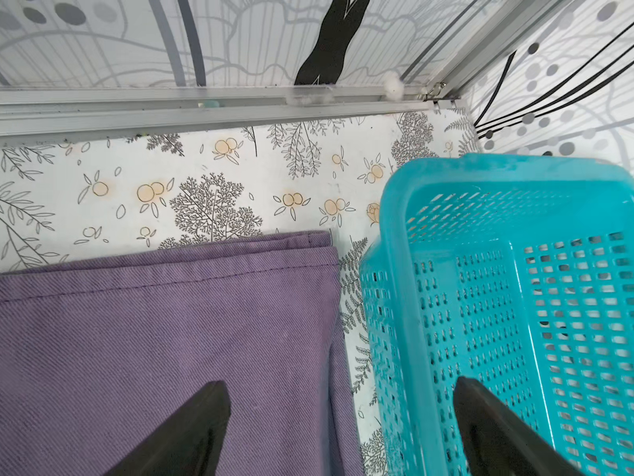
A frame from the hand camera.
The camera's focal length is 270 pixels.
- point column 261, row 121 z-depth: 9 inches.
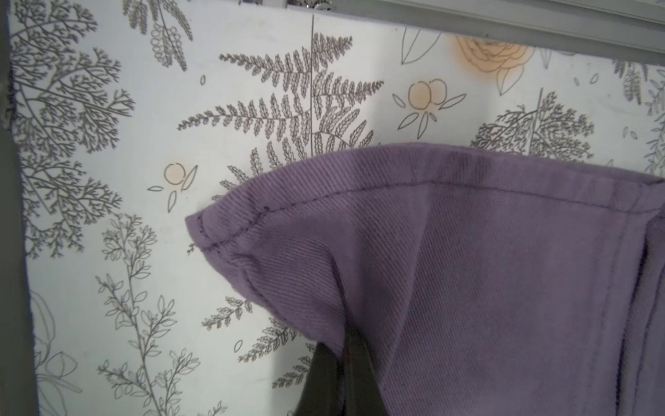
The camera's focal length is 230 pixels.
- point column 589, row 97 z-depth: 4 inches.
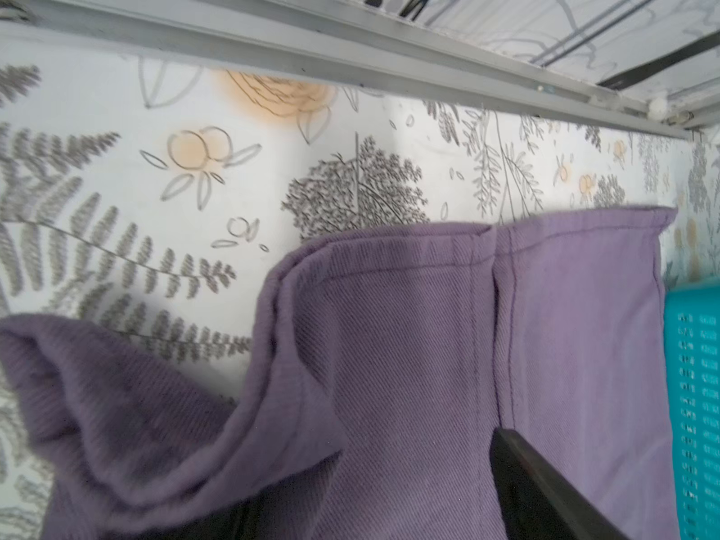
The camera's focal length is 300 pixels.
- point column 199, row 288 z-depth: 4 inches.
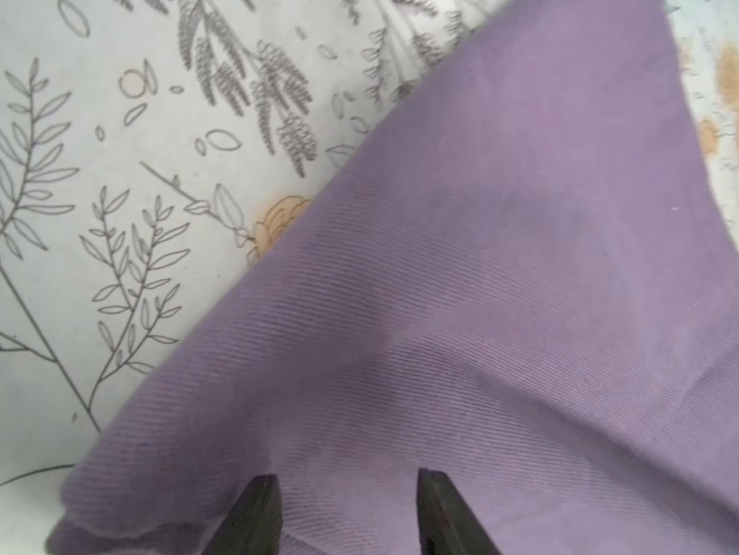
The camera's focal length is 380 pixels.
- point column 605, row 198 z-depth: 6 inches.
